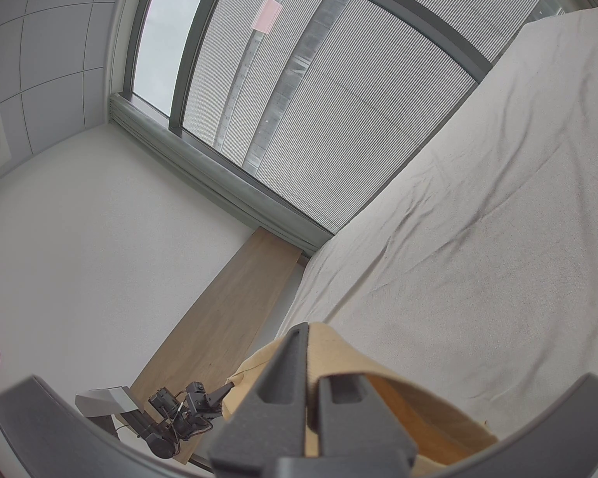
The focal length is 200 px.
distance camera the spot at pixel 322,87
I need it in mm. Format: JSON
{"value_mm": 925}
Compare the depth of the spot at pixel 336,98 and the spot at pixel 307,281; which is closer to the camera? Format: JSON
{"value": "spot at pixel 336,98"}
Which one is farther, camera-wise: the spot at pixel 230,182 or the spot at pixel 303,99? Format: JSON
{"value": "spot at pixel 230,182"}
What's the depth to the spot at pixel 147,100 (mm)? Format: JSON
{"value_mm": 1410}
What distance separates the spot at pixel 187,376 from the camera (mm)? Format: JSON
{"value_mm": 809}
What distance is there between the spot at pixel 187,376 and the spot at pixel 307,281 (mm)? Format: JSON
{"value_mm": 837}
